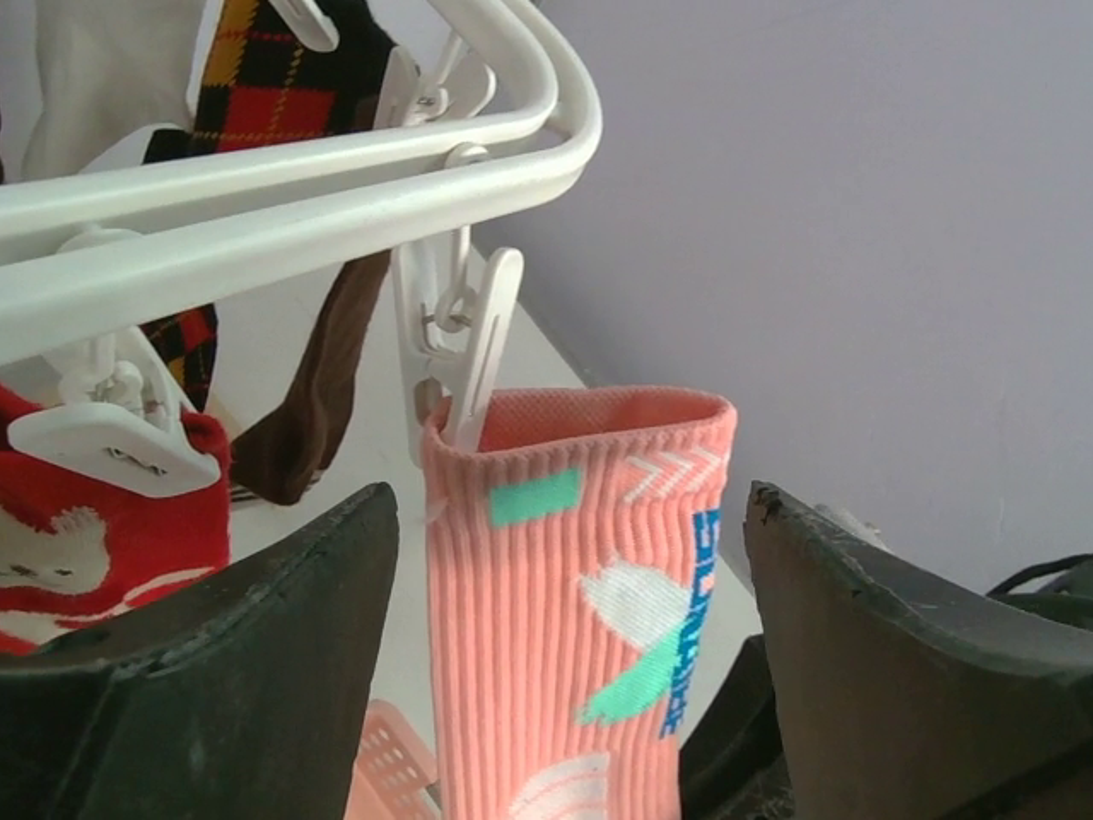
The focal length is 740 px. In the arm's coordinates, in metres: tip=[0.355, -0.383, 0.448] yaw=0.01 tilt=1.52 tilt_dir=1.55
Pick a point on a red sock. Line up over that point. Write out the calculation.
Red sock: pixel (38, 530)
Where the gripper would land: (489, 569)
Offset right in the image ≈ -0.091 m
Offset up in the image ≈ -0.010 m, ignoring height (the point only appears above the landing spot because of the viewpoint)
Image right, in the arm's axes = (cos(yaw), sin(yaw)) = (cos(0.01), sin(0.01)) = (1.000, 0.010)
Image up, in the arm's axes = (-sin(yaw), cos(yaw)) = (-0.010, 1.000)
Move = offset right × image right + offset up × image up = -0.091 × (1.000, 0.010) + (-0.010) × (-0.010, 1.000) = (-0.091, -0.011) m
Goal = tip + move = (0.355, -0.383) + (-0.091, -0.011) = (0.264, -0.394) m
Distance to move = √((-0.091)² + (-0.011)²) = 0.092 m
Lined up already (within 0.02 m)? 0.092 ≥ 0.02, so no
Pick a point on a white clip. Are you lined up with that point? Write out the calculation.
White clip: pixel (456, 333)
Where the gripper would land: (489, 569)
Offset right in the image ≈ -0.028 m
Offset up in the image ≈ 0.033 m
Image right, in the arm's axes = (cos(yaw), sin(yaw)) = (cos(0.01), sin(0.01)) = (1.000, 0.010)
Image up, in the arm's axes = (-sin(yaw), cos(yaw)) = (-0.010, 1.000)
Move = offset right × image right + offset up × image up = -0.028 × (1.000, 0.010) + 0.033 × (-0.010, 1.000) = (-0.028, 0.033) m
Goal = tip + move = (0.355, -0.383) + (-0.028, 0.033) = (0.327, -0.350) m
Distance to move = √((-0.028)² + 0.033²) = 0.043 m
Lined up (within 0.02 m)? 0.043 ≥ 0.02, so no
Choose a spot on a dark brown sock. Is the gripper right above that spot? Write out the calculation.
Dark brown sock: pixel (303, 410)
Where the gripper would land: (489, 569)
Offset right in the image ≈ -0.041 m
Offset up in the image ≈ 0.094 m
Image right, in the arm's axes = (cos(yaw), sin(yaw)) = (cos(0.01), sin(0.01)) = (1.000, 0.010)
Image up, in the arm's axes = (-sin(yaw), cos(yaw)) = (-0.010, 1.000)
Move = offset right × image right + offset up × image up = -0.041 × (1.000, 0.010) + 0.094 × (-0.010, 1.000) = (-0.042, 0.094) m
Goal = tip + move = (0.355, -0.383) + (-0.042, 0.094) = (0.313, -0.289) m
Distance to move = √((-0.042)² + 0.094²) = 0.103 m
Lined up (within 0.02 m)? 0.103 ≥ 0.02, so no
